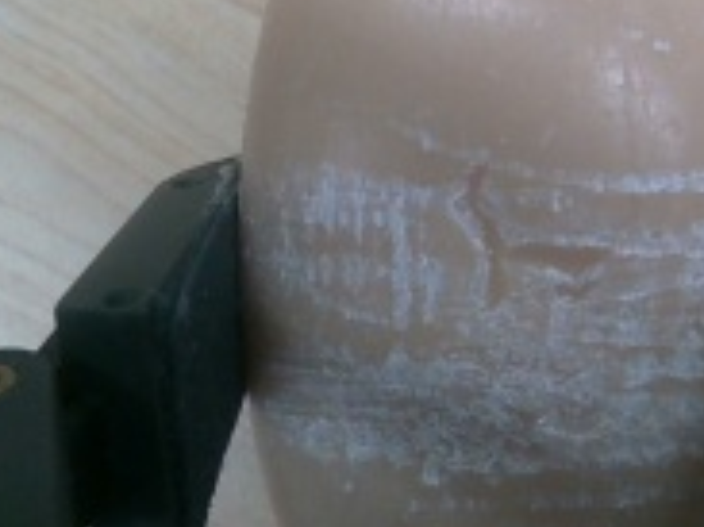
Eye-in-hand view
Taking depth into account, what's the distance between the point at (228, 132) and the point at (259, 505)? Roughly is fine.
69 mm.
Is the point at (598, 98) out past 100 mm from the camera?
No.
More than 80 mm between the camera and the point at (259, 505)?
Yes.
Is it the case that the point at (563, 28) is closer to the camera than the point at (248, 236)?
Yes.
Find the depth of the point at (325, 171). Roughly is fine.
74 mm.
